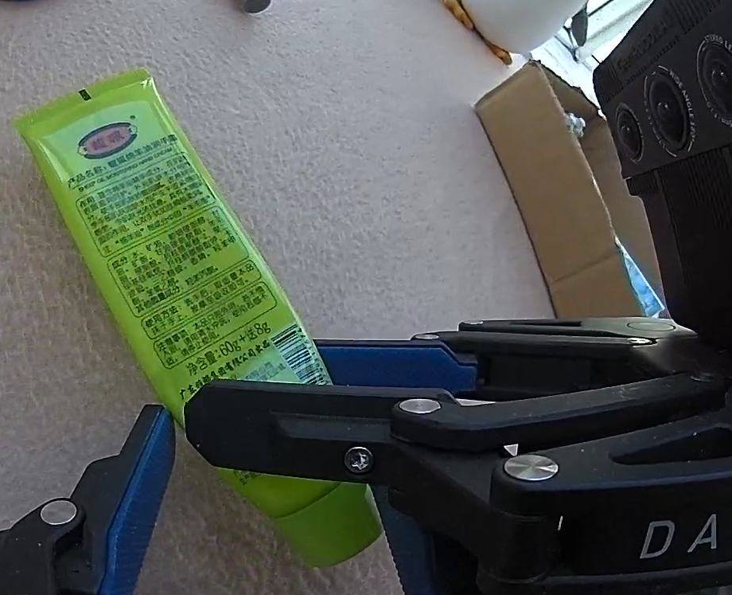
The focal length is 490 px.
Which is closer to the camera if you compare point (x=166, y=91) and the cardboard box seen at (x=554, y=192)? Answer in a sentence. Between the cardboard box seen at (x=554, y=192) and point (x=166, y=91), the nearer to the camera turns out to be point (x=166, y=91).
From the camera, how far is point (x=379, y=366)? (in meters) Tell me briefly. The depth of point (x=379, y=366) is 0.130 meters.
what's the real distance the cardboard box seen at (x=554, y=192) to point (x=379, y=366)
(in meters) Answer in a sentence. As the crow flies, the cardboard box seen at (x=554, y=192) to point (x=379, y=366) is 0.244 meters.
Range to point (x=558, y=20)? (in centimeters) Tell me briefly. Along the camera's viewing axis, point (x=558, y=20) is 42.2 centimeters out.
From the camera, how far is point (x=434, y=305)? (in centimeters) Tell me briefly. Point (x=434, y=305) lies at roughly 23.5 centimeters from the camera.
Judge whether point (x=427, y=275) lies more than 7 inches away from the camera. Yes.
